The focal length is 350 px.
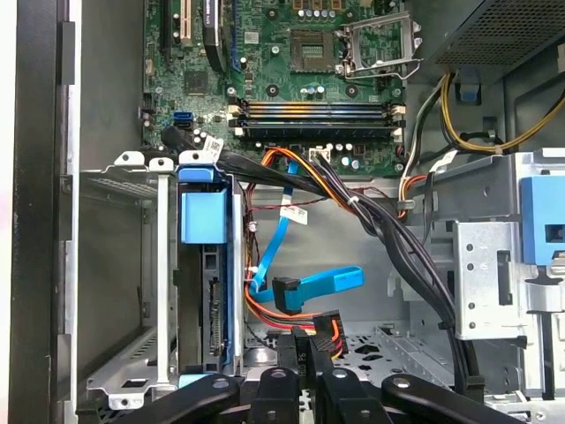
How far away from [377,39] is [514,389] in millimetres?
303

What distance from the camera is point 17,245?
160 millimetres

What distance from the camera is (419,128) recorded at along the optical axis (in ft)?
1.083

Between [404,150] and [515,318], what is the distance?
0.184 metres

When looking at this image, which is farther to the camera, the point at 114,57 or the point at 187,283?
the point at 114,57

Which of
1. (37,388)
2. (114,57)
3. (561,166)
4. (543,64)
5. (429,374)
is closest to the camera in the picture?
(37,388)

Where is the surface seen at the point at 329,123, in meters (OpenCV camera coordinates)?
(0.042, -0.082, 0.305)

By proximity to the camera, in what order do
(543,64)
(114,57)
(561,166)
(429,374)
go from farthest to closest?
(543,64)
(114,57)
(429,374)
(561,166)

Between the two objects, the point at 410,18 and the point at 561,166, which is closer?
the point at 561,166

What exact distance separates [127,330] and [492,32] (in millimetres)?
363

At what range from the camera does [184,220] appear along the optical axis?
0.179 metres

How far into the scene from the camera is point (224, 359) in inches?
7.37

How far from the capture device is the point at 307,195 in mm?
318

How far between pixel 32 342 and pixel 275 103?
9.91 inches

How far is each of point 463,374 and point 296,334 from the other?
0.099 metres

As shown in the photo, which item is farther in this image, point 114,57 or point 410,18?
point 410,18

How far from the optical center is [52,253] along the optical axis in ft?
0.529

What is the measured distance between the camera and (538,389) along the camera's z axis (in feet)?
0.598

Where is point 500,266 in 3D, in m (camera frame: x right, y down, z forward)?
(0.115, 0.026, 0.182)

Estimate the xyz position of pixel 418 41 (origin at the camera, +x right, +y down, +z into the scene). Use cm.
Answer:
(12.2, -15.6, 30.6)

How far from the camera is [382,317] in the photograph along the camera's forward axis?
0.341 metres

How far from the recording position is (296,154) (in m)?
0.283

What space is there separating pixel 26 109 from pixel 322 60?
25.0 centimetres
